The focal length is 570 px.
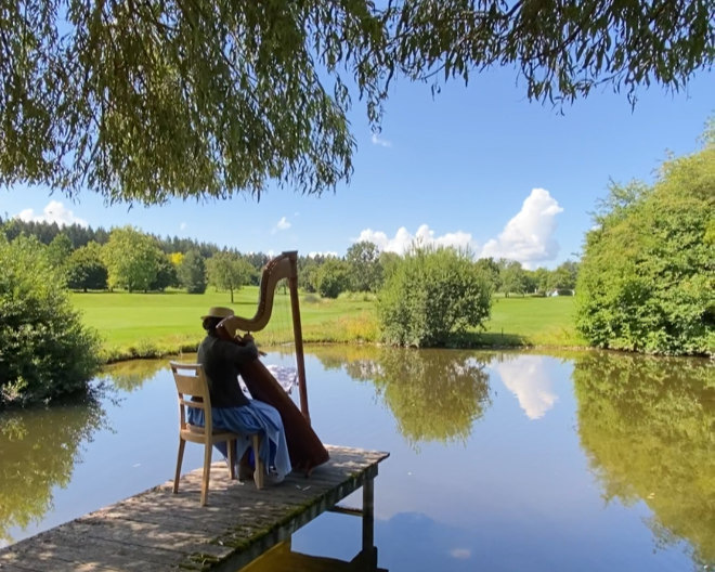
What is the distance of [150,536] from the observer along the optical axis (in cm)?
297

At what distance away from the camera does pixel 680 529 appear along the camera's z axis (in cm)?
443

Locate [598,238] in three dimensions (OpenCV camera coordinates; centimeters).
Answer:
(688, -134, 1625)

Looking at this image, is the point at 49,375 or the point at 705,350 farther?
the point at 705,350

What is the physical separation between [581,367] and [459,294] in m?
4.57

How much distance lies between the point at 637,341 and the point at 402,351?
6320 mm

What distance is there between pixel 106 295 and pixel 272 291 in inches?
1201

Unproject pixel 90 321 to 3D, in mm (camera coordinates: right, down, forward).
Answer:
(-9536, 1257, 20344)

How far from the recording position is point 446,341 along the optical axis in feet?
55.9

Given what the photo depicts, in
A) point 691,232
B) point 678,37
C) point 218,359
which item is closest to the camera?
point 678,37

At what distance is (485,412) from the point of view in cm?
861

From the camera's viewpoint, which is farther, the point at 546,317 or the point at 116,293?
the point at 116,293

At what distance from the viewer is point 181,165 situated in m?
3.28

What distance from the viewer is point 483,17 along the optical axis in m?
2.57

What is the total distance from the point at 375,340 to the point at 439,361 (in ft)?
14.2

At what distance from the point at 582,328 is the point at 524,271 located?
41650 mm

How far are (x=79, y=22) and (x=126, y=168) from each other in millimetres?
851

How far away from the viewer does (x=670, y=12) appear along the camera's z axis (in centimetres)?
222

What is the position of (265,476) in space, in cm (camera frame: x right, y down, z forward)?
(-62, 128, 384)

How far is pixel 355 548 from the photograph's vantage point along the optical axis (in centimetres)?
425

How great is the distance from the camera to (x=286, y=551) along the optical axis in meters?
4.12

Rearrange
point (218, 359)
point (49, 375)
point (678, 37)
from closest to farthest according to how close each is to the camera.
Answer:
point (678, 37), point (218, 359), point (49, 375)

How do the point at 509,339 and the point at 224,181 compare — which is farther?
the point at 509,339
